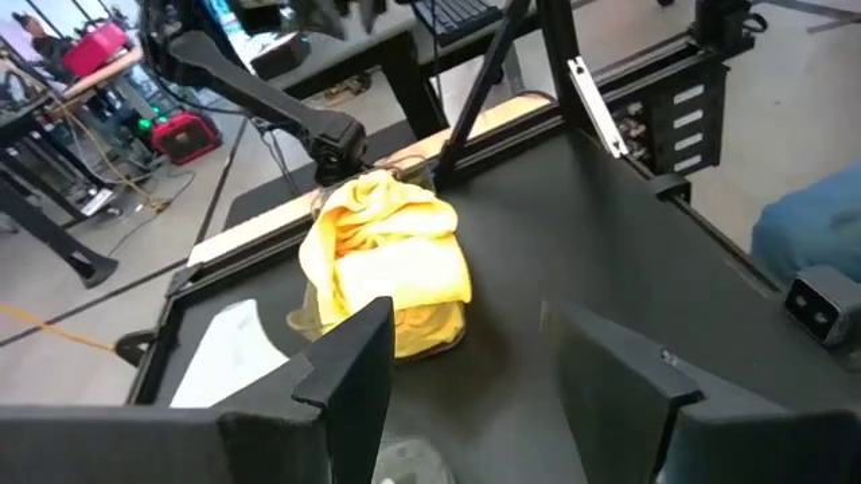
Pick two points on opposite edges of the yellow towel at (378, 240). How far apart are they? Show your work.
Real span ~ 19.3 cm
Endpoints: (358, 177), (415, 354)
Span in pixels = sqrt((415 - 358)**2 + (354 - 177)**2) = 186 px
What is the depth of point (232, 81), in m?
0.597
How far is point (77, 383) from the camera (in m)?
2.264
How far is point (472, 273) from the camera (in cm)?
53.5
